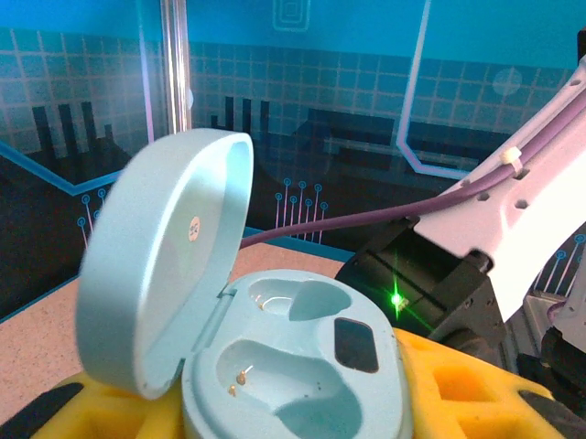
So how far away from us is the light-blue charging case seen at column 302, row 366 in this picture? No need to be exact.
The distance between the lens and the light-blue charging case seen at column 302, row 366 is 6 cm.
Distance of the point at column 482, row 121 from the lens? No need to be exact.
The camera's distance to the point at column 482, row 121 comes out to 63 cm.
How far does the camera sit from the point at column 210, row 209? No need to be exact.
From where the picture was taken, the point at column 210, row 209 is about 8 cm away.
The point at column 448, row 237 — depth? No need to be exact.
Measured from the camera, the point at column 448, row 237 is 18 cm away.
Need to know the nearer one: the point at column 479, row 312 or the point at column 67, row 227.
In the depth comparison of the point at column 479, row 312 and the point at column 67, row 227, the closer one is the point at column 479, row 312.
